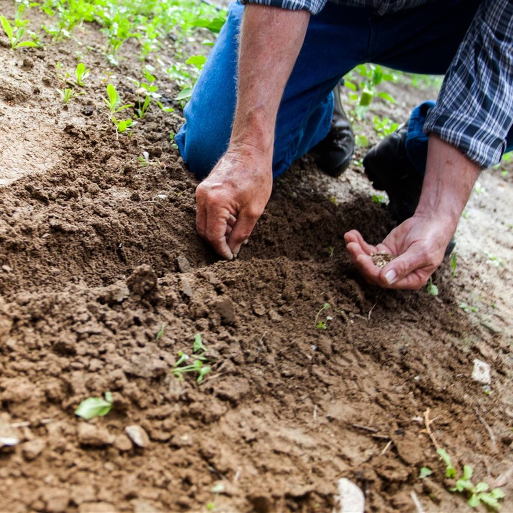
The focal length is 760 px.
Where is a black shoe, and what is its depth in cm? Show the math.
Location: (397, 176)
Endpoints: (381, 140), (445, 255)
Span in pixels = √((445 - 381)² + (255 - 140)²) = 132 px
Actual span ≈ 23.4 cm
Depth = focal length · actual span / span in pixels = 760 · 23.4 / 132 = 134.7 cm
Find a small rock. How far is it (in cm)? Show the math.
Location: (94, 435)
Endpoints: (78, 431), (113, 440)
Span in pixels = √((113 - 78)² + (440 - 431)²) = 36 px
Actual span ≈ 4.0 cm
Depth = focal length · actual span / span in pixels = 760 · 4.0 / 36 = 84.4 cm
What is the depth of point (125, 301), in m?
0.942
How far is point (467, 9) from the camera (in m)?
1.222
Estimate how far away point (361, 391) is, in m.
0.966
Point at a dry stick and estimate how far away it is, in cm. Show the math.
Location: (487, 429)
Endpoints: (476, 406), (496, 451)
Span in pixels = √((496 - 476)² + (451 - 406)²) = 49 px
Actual span ≈ 6.4 cm
Depth = focal length · actual span / span in pixels = 760 · 6.4 / 49 = 99.3 cm
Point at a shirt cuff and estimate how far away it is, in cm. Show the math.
Location: (466, 136)
Endpoints: (427, 115), (501, 156)
Span in pixels = √((501 - 427)² + (156 - 115)²) = 85 px
Actual span ≈ 12.5 cm
Depth = focal length · actual span / span in pixels = 760 · 12.5 / 85 = 111.8 cm
